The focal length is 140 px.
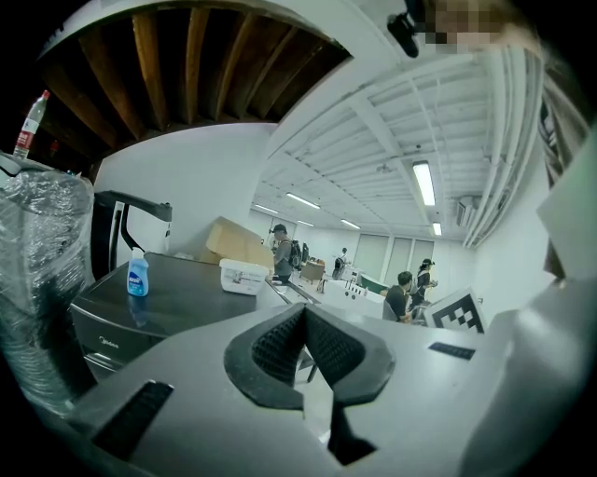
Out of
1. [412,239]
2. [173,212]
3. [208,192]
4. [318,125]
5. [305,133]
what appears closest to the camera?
[173,212]

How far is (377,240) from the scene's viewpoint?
4.952 metres

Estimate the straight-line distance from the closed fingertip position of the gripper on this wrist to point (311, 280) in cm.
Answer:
506.9

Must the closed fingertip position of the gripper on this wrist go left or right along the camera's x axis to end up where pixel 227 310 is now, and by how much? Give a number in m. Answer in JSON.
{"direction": "left", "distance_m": 0.203}

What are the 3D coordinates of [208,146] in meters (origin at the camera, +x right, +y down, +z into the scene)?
(-0.995, -0.972, 1.191)

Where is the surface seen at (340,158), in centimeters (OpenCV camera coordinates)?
(67.6, -137.7, 223.2)

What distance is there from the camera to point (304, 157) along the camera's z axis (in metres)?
2.477

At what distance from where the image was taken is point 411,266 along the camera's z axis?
426.3cm

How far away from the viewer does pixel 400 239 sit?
15.321ft

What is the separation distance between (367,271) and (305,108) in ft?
17.036

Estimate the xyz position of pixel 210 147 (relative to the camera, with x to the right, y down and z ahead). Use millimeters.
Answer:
(-980, -967, 1207)

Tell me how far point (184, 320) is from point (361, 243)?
5593 mm

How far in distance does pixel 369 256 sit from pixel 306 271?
245.3cm

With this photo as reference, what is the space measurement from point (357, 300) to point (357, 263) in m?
2.435

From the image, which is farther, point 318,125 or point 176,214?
point 318,125

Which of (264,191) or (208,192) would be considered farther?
(264,191)

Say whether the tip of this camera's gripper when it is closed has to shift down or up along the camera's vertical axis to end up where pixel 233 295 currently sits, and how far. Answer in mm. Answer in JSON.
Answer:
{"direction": "down", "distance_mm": 137}

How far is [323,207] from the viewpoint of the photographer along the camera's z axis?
4.818m

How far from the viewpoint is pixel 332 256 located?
5.395 m

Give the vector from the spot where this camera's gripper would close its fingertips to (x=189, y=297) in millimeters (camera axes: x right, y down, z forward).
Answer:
(-314, 113, 199)

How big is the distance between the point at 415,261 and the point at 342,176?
13.654ft

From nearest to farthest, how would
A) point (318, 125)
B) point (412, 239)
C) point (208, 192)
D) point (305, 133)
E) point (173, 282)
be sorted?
point (173, 282) < point (208, 192) < point (318, 125) < point (305, 133) < point (412, 239)

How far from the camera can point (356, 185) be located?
9.789 feet

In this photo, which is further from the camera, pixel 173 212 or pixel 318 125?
pixel 318 125

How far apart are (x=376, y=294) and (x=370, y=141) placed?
319.9cm

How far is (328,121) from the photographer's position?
1497 mm

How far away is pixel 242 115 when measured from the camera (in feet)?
3.978
